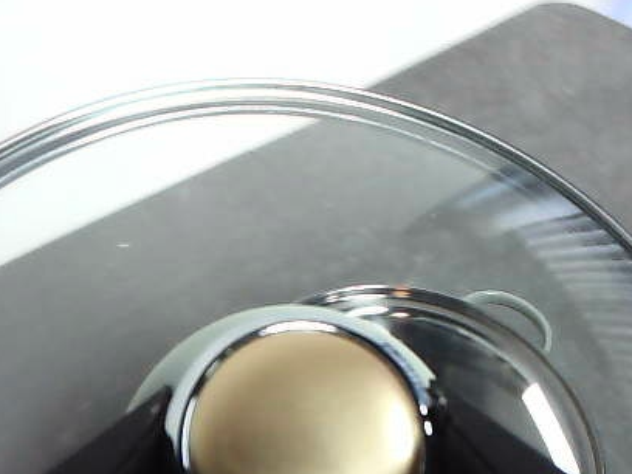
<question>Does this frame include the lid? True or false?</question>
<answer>true</answer>
